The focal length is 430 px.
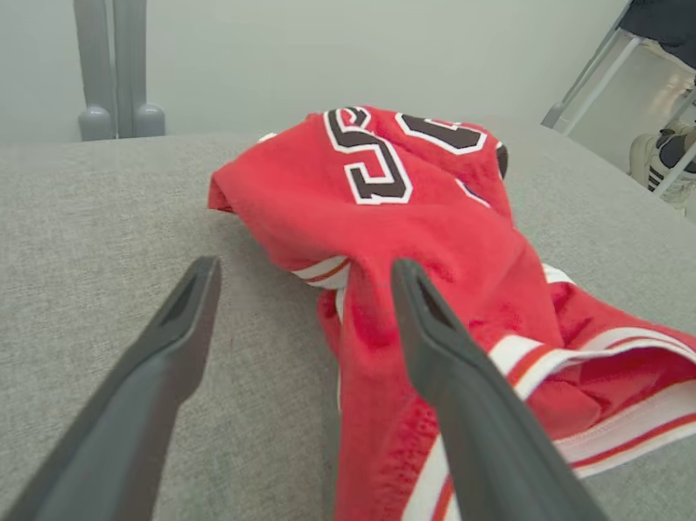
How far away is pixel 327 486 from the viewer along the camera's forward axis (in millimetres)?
161

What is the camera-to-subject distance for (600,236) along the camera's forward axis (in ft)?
1.241

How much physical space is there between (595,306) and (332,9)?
21.52 inches

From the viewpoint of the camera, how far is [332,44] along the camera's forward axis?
63.4 cm

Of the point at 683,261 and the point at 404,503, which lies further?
the point at 683,261

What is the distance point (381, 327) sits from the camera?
126 mm

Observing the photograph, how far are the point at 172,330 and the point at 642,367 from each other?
19.3 centimetres

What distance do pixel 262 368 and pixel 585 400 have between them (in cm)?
12.7

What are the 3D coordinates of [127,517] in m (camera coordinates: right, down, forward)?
(-0.031, 0.037, 0.057)

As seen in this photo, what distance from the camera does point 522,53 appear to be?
2.942ft

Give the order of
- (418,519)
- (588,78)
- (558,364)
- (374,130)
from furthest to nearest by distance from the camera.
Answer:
(588,78) > (374,130) > (558,364) > (418,519)

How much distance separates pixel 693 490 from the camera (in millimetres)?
226

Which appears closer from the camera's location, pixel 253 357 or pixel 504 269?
pixel 504 269

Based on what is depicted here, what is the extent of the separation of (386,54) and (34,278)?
26.24 inches

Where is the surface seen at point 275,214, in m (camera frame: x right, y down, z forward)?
(-0.028, -0.018, 0.161)

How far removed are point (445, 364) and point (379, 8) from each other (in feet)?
2.238

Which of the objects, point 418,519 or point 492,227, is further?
point 492,227

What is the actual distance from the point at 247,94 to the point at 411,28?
0.294 metres

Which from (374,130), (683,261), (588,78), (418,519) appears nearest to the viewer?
(418,519)

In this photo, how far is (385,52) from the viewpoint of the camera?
70.4 centimetres

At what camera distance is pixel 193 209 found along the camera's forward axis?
0.799ft

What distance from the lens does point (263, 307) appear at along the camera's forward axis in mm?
207

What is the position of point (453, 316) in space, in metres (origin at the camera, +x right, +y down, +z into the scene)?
(0.021, 0.011, 0.090)
